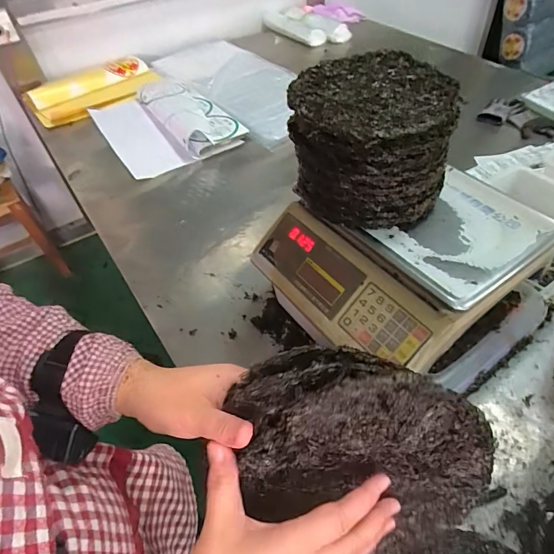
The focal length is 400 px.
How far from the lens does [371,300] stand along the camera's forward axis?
1.734 ft

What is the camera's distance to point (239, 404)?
0.29m

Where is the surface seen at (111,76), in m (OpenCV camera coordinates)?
(-0.608, -0.740, 1.564)

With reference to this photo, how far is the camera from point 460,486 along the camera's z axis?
1.020ft

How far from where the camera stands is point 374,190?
0.50m

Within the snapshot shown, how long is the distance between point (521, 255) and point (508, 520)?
0.31 m

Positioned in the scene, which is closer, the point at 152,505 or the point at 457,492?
the point at 457,492

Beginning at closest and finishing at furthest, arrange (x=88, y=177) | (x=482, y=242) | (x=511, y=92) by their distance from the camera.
(x=482, y=242), (x=88, y=177), (x=511, y=92)

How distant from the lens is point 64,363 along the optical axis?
0.33 meters

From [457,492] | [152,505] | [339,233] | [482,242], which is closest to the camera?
[457,492]

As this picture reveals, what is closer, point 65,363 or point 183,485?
point 65,363

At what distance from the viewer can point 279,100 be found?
1439mm

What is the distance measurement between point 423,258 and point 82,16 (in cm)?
178.2

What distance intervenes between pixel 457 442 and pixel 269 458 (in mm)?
145

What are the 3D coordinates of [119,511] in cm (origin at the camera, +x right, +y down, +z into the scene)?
(-14.7, 22.0, 36.9)

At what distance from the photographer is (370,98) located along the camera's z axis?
0.51m

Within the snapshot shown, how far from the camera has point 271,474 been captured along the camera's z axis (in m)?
0.29

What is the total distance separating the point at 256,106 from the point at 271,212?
24.86 inches

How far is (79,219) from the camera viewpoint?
1.94 metres

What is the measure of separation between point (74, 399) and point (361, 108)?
443mm

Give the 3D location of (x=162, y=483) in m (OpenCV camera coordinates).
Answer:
(-0.140, 0.255, 0.484)

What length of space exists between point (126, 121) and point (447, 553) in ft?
4.79

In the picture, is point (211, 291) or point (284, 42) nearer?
point (211, 291)
